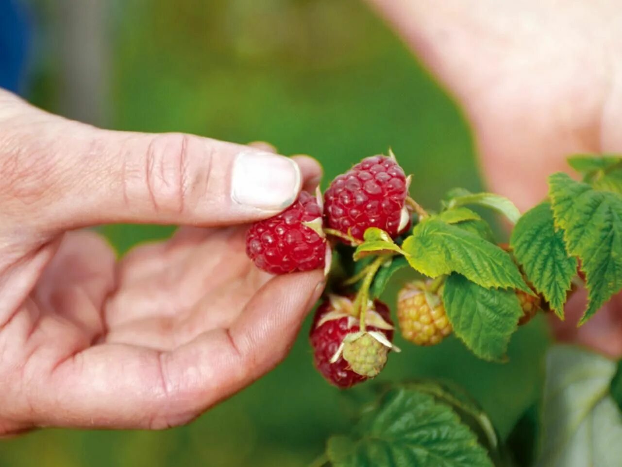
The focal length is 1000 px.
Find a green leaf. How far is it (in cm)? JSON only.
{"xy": [460, 255], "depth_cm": 25.0}
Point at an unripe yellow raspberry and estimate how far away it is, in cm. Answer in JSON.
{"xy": [422, 315], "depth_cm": 26.7}
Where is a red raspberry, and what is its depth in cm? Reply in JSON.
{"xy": [338, 332], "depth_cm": 27.1}
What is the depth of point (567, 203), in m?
0.257
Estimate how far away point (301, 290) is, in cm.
28.0
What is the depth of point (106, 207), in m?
0.285
